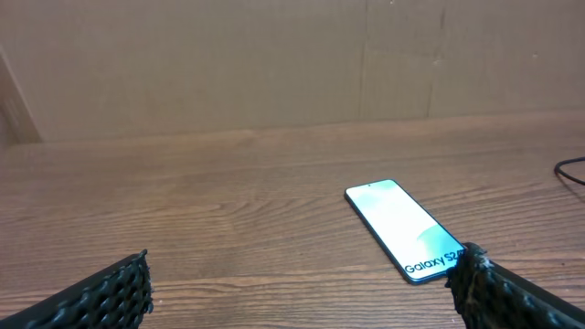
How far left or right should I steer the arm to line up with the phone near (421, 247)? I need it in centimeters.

13.5 cm to the right

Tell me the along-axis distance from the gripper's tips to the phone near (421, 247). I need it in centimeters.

16.9 cm

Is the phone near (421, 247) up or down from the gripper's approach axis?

down

